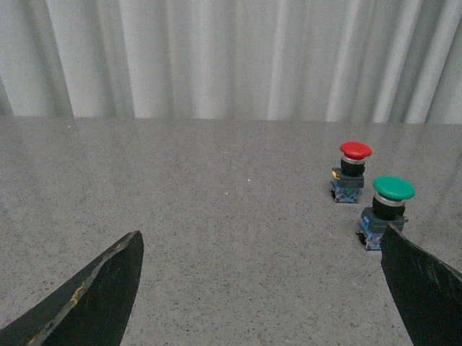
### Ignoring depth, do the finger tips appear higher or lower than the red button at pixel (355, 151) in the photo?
In the photo, the finger tips appear lower than the red button at pixel (355, 151).

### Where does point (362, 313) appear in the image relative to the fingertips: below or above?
Point (362, 313) appears below the fingertips in the image.

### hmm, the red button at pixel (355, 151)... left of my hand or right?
right

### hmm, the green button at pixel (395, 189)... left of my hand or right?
right

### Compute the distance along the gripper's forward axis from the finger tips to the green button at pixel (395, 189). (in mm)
That'd be 157 mm.

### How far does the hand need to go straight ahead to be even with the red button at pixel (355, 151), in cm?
That'd be 24.2 cm.

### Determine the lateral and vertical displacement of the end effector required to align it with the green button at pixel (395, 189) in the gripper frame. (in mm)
Move 151 mm to the right and 79 mm down.

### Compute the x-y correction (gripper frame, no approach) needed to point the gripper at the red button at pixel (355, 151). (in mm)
To center the red button at pixel (355, 151) on the tool axis, the gripper moves 144 mm to the right and 78 mm down.

